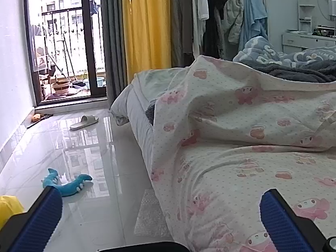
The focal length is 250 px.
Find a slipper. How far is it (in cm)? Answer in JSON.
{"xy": [85, 122], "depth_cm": 191.4}
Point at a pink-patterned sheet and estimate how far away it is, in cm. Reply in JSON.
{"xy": [303, 150], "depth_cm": 46.9}
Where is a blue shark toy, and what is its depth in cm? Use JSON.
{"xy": [71, 190], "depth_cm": 107.4}
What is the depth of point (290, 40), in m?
2.36
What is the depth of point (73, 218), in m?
0.93
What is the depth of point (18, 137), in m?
1.65
